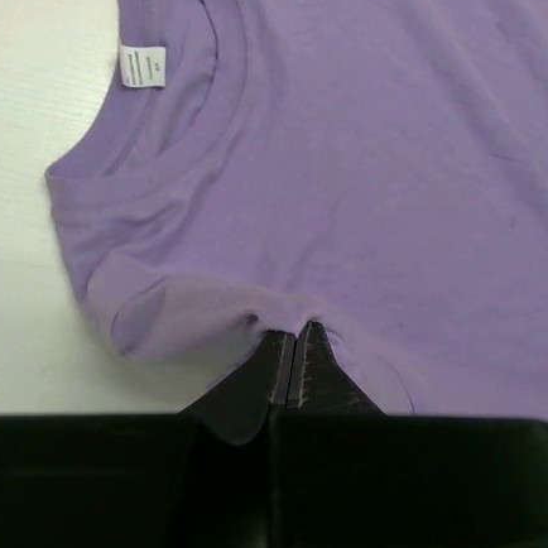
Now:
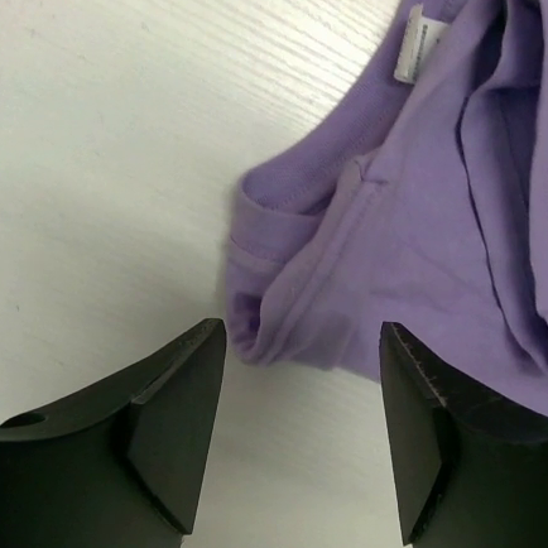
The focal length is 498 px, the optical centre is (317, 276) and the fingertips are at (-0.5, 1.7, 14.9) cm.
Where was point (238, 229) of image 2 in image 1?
[57, 200]
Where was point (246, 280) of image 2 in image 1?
[76, 233]
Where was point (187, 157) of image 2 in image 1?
[5, 167]
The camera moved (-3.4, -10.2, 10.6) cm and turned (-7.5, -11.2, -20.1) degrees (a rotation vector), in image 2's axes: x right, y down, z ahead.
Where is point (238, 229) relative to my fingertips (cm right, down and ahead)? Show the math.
Same point in image 1: (57, 200)
Lens distortion: small
Corrected for the turn = (57, 200) rotated by (7.5, 11.2, 20.1) degrees = (212, 74)
Disparity in y = 74 - 229 = -155 px
Pixels from centre = 74 - 276 = -202 px
Depth = (focal length * move down - pixels from centre * move ahead) / disparity = (498 * (-10.2) - (-202) * 10.6) / (-155) = (-5079.6 - (-2141.2)) / (-155) = -2938.4 / (-155) = 19.0 cm
Right of the camera = (x - centre x) * depth / focal length = (238 - 317) * 19.0 / 498 = -3.0 cm
Down from the camera = (y - centre y) * depth / focal length = (229 - 276) * 19.0 / 498 = -1.8 cm
Offset = (right, down, depth) - fingertips = (-3.0, -1.8, 19.0) - (-0.5, 1.7, 14.9) = (-2.5, -3.5, 4.1) cm
Would closing now pinch that exact spot? no
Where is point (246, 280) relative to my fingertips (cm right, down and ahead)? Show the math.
Same point in image 1: (76, 233)
Lens distortion: small
Corrected for the turn = (76, 233) rotated by (7.5, 11.2, 20.1) degrees = (219, 111)
Disparity in y = 111 - 280 = -169 px
Pixels from centre = 111 - 276 = -165 px
Depth = (focal length * move down - pixels from centre * move ahead) / disparity = (498 * (-10.2) - (-165) * 10.6) / (-169) = (-5079.6 - (-1749)) / (-169) = -3330.6 / (-169) = 19.7 cm
Right of the camera = (x - centre x) * depth / focal length = (246 - 317) * 19.7 / 498 = -2.8 cm
Down from the camera = (y - centre y) * depth / focal length = (280 - 276) * 19.7 / 498 = 0.2 cm
Offset = (right, down, depth) - fingertips = (-2.8, 0.2, 19.7) - (-0.5, 1.7, 14.9) = (-2.3, -1.5, 4.8) cm
Would closing now pinch that exact spot? no
